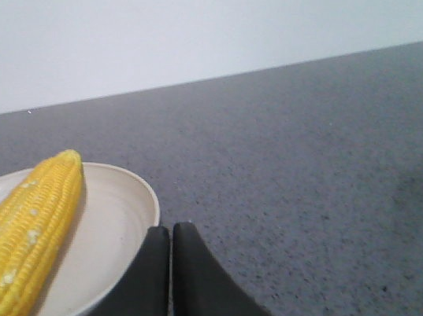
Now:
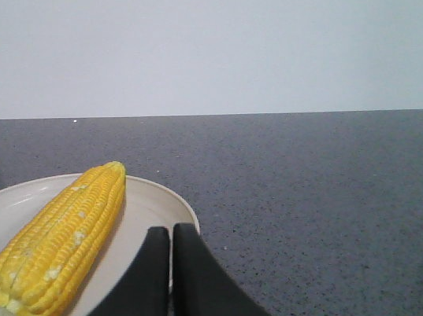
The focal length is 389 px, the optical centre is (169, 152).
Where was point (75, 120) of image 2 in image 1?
[30, 111]
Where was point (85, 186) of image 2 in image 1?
[36, 182]
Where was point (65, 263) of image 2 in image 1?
[21, 265]
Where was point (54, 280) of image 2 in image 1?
[11, 284]
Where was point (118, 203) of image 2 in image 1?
[75, 193]
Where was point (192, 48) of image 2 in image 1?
[138, 19]
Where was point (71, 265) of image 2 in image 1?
[28, 266]
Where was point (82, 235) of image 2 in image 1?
[36, 233]
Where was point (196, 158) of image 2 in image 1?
[156, 133]
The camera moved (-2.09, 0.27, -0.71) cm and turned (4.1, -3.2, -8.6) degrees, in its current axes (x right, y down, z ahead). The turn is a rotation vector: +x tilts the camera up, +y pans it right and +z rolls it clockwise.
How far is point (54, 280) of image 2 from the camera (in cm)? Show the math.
Match in image 1: (11, 284)
Lens distortion: small
With the camera's turn undone = (11, 284) rotated by (-4.1, 3.2, 8.6) degrees = (12, 289)
Shift in x = 12 − 54 = -42 px
Pixels from centre = 12 − 169 = -157 px
Depth = (focal length × move right − pixels from centre × move ahead) ÷ shift = (389 × (-2.09) − (-157) × (-0.71)) ÷ (-42) = (-813.01 − 111.47) ÷ (-42) = -924.48 ÷ (-42) = 22.0 cm
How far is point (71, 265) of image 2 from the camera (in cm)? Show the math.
Match in image 1: (28, 266)
Lens distortion: small
With the camera's turn undone = (28, 266) rotated by (-4.1, 3.2, 8.6) degrees = (32, 273)
Shift in x = 32 − 71 = -39 px
Pixels from centre = 32 − 169 = -137 px
Depth = (focal length × move right − pixels from centre × move ahead) ÷ shift = (389 × (-2.09) − (-137) × (-0.71)) ÷ (-39) = (-813.01 − 97.27) ÷ (-39) = -910.28 ÷ (-39) = 23.3 cm
